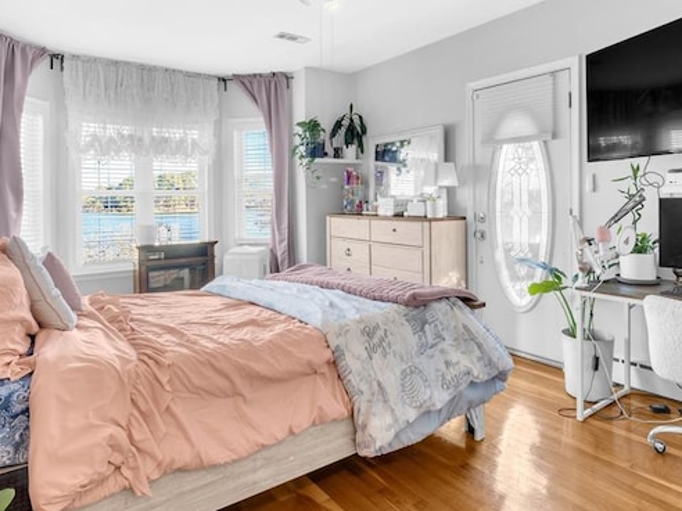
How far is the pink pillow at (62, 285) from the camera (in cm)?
220.1
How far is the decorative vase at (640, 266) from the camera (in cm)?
278.7
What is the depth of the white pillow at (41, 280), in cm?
182.7
